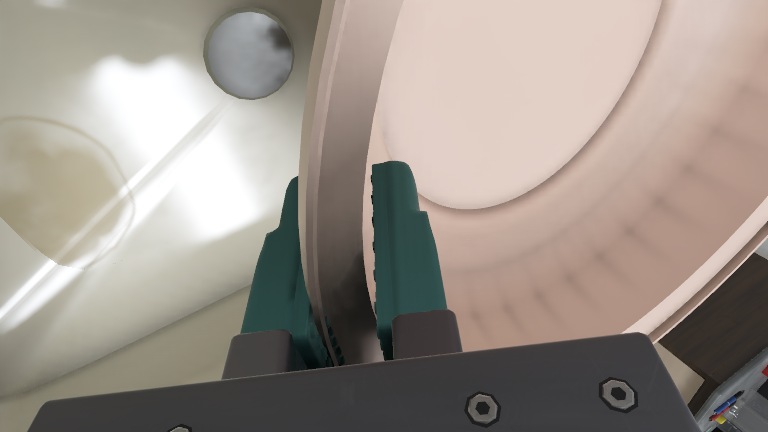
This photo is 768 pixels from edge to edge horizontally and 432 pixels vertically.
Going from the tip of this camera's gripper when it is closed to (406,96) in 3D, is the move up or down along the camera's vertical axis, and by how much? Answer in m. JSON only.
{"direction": "up", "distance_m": 0.048}

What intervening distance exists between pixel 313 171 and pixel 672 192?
26.0cm

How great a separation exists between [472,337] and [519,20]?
0.462ft

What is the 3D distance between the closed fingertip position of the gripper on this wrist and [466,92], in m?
0.09

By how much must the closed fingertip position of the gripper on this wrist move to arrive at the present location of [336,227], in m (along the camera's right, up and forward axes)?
(-0.002, -0.002, -0.046)

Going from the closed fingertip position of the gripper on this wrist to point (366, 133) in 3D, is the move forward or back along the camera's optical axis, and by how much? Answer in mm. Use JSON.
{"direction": "back", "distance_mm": 52}

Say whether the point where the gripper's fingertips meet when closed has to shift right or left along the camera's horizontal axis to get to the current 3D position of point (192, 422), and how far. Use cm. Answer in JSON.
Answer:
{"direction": "left", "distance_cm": 2.1}

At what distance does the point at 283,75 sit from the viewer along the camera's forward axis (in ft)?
0.80

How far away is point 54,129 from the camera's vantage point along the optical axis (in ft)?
0.67

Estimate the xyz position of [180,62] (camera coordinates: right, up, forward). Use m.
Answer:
(-0.101, 0.076, 0.217)

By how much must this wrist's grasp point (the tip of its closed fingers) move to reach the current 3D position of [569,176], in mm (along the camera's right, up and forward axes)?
(116, 24, 126)

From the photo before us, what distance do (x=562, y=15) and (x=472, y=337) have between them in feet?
0.49

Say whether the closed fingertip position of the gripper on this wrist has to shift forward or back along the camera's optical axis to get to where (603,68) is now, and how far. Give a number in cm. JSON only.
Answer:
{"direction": "forward", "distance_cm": 9.7}

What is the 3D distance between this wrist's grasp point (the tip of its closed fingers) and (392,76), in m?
0.07

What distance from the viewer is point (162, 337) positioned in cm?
29.0

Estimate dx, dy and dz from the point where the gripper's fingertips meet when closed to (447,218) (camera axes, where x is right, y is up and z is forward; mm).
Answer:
(39, -1, 89)

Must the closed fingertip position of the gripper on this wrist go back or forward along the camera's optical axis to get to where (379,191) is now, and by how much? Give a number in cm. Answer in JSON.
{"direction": "back", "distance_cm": 2.3}

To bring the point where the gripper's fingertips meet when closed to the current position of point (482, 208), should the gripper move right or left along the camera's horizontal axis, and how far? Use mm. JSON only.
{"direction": "right", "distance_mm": 61}

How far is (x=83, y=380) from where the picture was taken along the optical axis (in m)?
0.28

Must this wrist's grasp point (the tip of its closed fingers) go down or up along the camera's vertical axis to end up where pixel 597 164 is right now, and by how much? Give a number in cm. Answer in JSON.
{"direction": "up", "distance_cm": 3.1}
